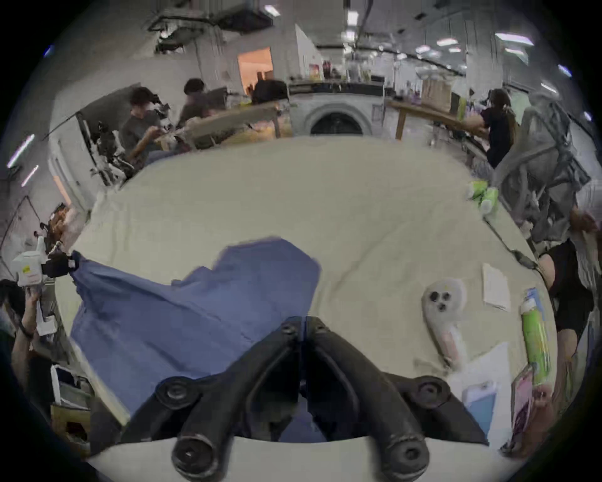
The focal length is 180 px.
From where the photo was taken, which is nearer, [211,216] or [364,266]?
[364,266]

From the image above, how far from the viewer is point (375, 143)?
0.665m

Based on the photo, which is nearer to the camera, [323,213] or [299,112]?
[323,213]

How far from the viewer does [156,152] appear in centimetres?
108.9

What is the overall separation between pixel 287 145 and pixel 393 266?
674 mm

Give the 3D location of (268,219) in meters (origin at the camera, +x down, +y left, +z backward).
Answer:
(-0.044, 0.067, -0.363)

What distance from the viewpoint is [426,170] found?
477mm

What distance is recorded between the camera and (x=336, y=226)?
13.04 inches

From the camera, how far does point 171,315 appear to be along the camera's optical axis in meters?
0.221

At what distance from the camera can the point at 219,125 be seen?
0.928m

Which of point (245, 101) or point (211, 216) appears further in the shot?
point (245, 101)

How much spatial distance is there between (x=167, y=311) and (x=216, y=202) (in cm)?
30.0

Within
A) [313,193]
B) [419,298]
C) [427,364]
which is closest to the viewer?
[427,364]

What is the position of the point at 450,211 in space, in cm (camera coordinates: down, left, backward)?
(-7.2, -36.6, -33.3)

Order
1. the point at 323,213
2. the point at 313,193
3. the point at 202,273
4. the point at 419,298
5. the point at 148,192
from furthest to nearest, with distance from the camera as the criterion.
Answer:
the point at 148,192
the point at 313,193
the point at 323,213
the point at 202,273
the point at 419,298

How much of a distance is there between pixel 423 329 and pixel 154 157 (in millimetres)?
1834

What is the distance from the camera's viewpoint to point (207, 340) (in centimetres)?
19.6

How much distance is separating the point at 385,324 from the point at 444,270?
152 millimetres

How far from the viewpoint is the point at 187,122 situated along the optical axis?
85.4cm

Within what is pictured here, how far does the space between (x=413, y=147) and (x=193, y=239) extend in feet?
2.999

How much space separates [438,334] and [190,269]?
0.413m

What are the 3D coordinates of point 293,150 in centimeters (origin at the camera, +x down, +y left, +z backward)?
(-36.0, 3.0, -64.7)

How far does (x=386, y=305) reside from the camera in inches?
8.70
